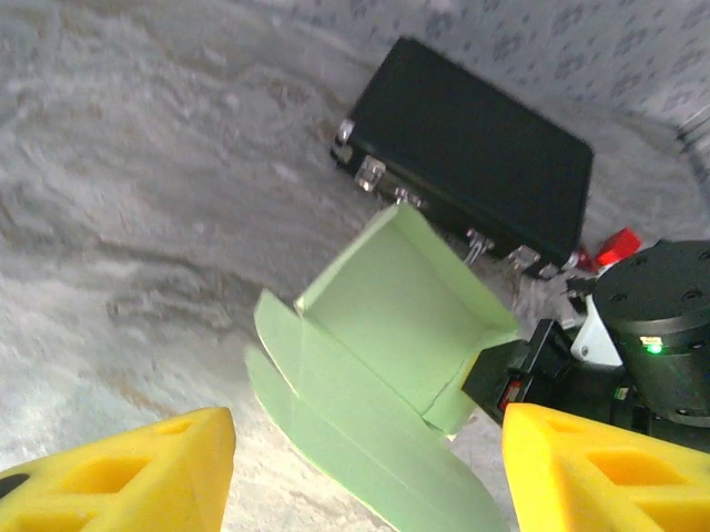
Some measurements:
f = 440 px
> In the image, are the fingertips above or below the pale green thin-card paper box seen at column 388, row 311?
The fingertips appear below the pale green thin-card paper box seen at column 388, row 311 in the image.
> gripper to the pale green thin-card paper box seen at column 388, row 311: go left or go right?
I'd say right.
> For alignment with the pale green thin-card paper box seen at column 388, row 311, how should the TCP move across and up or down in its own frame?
You'd move 1.8 cm right and 10.6 cm down.
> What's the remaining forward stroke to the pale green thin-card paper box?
Around 22.2 cm to go.
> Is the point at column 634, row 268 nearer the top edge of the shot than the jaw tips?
Yes.
